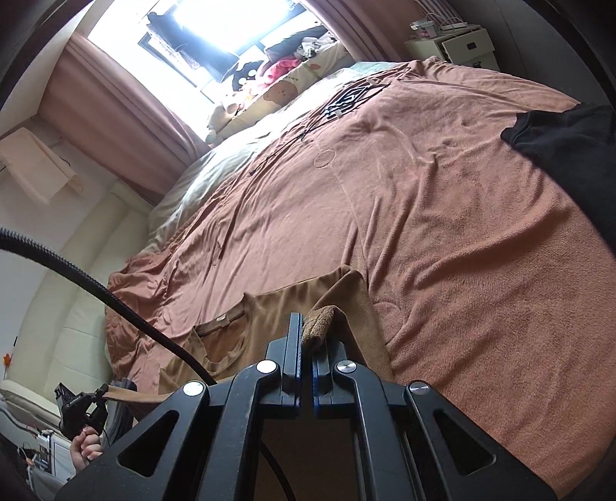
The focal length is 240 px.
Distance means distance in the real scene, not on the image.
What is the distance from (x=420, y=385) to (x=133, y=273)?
122.4cm

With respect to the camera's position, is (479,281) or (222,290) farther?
(222,290)

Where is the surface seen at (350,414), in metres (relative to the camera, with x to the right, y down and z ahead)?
(0.016, 0.055, 0.073)

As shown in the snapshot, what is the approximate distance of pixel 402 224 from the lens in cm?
24.7

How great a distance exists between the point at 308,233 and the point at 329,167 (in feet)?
0.479

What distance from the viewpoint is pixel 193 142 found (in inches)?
51.45

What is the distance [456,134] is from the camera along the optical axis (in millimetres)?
256

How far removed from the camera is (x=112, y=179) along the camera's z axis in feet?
4.402

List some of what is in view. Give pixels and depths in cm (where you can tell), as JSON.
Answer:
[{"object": "brown bed cover", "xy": [443, 231], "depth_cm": 20.9}, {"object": "black garment", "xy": [570, 154]}, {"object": "small tan shirt", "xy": [277, 316]}]

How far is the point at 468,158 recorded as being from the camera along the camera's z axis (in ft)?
0.741

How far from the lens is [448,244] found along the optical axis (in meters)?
0.199

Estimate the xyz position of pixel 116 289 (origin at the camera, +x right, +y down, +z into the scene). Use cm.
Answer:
(-90.0, 14.3, 90.9)

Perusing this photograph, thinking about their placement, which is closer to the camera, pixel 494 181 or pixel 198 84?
pixel 494 181

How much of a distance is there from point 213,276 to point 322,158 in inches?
13.24

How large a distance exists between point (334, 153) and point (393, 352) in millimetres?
373

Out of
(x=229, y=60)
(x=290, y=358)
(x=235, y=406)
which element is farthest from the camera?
(x=229, y=60)

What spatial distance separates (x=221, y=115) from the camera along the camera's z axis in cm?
132.8

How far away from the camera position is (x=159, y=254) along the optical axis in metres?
1.026
